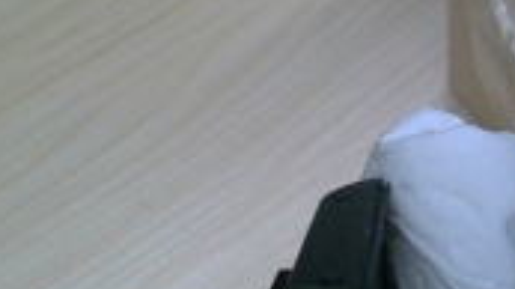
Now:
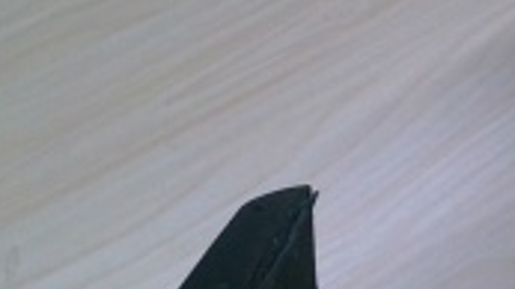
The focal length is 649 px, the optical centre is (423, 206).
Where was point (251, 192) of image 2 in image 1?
[132, 137]
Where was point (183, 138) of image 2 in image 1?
[57, 86]
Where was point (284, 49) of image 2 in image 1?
out of view
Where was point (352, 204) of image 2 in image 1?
[235, 140]
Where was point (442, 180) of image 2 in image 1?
[325, 110]
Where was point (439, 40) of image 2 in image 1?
out of view
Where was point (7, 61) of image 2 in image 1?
out of view
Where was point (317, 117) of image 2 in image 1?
[196, 56]
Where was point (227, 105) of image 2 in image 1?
[103, 50]
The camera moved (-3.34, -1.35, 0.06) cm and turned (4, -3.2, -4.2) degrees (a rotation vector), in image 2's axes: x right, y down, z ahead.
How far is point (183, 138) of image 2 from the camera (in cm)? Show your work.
In image 1: (57, 86)
Lens distortion: small
Without the rotation = (57, 86) rotated by (-4, 3.2, 4.2) degrees = (115, 111)
Disparity in x = 115 - 183 = -68 px
Pixels from centre = 115 - 423 = -308 px
Depth = (focal length × move right - pixels from centre × move ahead) / disparity = (649 × (-3.34) - (-308) × 0.06) / (-68) = (-2167.66 - (-18.48)) / (-68) = -2149.18 / (-68) = 31.6 cm
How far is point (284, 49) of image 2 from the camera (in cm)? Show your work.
In image 1: out of view, so can't triangulate
Depth by eye ≈ 33.6 cm
